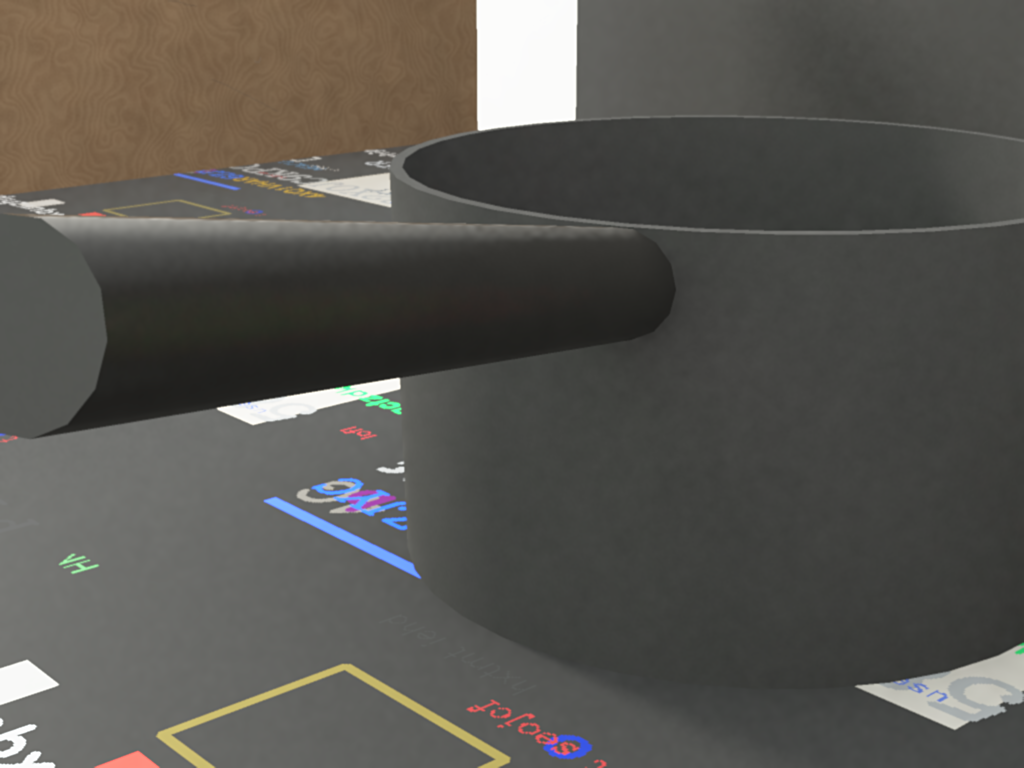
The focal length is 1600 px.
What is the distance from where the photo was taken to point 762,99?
1.032 m

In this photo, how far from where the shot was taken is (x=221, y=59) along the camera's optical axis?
940mm

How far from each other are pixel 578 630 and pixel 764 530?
0.047 m

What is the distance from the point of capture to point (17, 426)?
156 millimetres

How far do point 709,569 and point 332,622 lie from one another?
0.089m

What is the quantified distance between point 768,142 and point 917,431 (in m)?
0.164

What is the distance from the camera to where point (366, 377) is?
0.207 m

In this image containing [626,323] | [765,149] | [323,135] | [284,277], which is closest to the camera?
[284,277]

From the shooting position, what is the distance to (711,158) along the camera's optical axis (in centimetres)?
45.9

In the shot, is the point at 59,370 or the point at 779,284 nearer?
the point at 59,370

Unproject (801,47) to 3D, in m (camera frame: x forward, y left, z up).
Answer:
(1.001, -0.181, 0.211)

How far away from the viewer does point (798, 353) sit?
0.304 metres

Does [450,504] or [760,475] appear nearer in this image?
[760,475]

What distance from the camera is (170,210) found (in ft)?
2.714

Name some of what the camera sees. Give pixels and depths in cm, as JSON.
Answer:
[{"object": "pot", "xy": [654, 462], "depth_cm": 31.7}]

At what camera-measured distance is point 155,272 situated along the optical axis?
15.9cm

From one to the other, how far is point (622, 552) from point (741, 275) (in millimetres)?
63

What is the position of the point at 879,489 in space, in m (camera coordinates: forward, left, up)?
(0.315, -0.072, -0.021)
